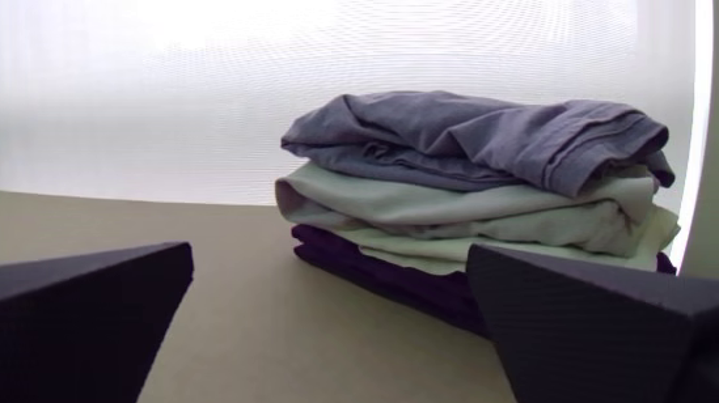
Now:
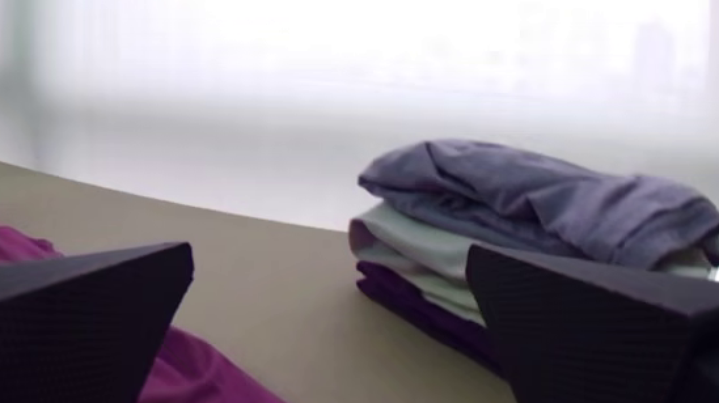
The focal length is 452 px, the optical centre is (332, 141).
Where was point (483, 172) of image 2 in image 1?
[403, 113]
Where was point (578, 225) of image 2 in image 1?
[504, 149]
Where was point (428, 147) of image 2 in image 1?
[346, 99]
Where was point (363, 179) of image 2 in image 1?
[285, 141]
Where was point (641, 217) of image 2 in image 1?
[571, 132]
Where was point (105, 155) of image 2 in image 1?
[42, 163]
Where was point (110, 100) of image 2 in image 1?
[41, 106]
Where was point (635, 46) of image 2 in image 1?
out of view
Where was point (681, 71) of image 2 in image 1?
[608, 9]
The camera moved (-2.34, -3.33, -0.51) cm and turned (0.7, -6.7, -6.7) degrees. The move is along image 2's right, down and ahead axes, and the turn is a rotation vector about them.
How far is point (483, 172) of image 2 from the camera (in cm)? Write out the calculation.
Same point in image 1: (403, 113)
Lens distortion: small
With the camera's turn undone = (403, 113) rotated by (-0.7, 6.7, 6.7) degrees = (461, 130)
Shift in y = 130 - 172 = -42 px
Pixels from centre = 130 - 141 = -11 px
Depth = (focal length * move down - pixels from centre * move ahead) / shift = (452 * (-3.33) - (-11) * (-0.51)) / (-42) = (-1505.16 - 5.61) / (-42) = -1510.77 / (-42) = 36.0 cm
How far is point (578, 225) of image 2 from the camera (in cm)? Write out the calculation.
Same point in image 1: (504, 149)
Lens distortion: too large to triangulate
Estimated depth: about 26.7 cm
